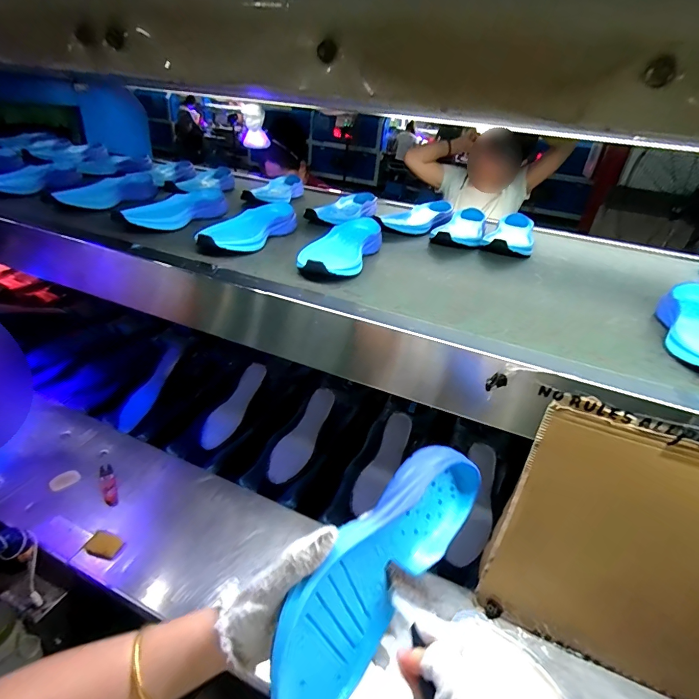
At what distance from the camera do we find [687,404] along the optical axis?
1.308 feet

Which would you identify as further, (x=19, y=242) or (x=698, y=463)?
(x=19, y=242)

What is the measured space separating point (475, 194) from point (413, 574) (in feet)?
5.012

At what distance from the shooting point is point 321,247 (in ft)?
2.231

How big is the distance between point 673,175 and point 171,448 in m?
2.016

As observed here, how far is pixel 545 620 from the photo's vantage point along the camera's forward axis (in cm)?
57.6

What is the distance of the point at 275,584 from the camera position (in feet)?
0.999

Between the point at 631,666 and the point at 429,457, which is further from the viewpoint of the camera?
the point at 631,666

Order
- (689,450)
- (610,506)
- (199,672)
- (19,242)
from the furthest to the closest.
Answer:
(19,242) → (610,506) → (689,450) → (199,672)

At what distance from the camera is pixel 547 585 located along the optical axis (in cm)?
55.9

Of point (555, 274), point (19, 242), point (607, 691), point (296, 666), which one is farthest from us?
point (19, 242)

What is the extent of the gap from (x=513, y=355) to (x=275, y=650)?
0.353 meters

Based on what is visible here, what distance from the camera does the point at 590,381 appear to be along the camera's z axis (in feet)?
1.361

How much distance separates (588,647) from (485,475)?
0.304 m

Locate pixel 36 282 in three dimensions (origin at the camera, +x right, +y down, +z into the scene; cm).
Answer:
(-125.8, -26.8, 159.3)

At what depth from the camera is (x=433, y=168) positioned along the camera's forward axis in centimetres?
158.5

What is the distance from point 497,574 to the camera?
58.4 cm

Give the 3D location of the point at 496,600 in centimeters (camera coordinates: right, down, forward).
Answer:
(22.1, 37.9, 59.7)

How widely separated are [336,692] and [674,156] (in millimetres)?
2058

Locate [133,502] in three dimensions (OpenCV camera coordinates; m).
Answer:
(-0.403, 0.286, 0.740)

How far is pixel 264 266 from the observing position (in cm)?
62.4

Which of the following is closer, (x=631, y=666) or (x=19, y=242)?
(x=631, y=666)

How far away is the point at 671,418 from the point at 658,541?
186 millimetres
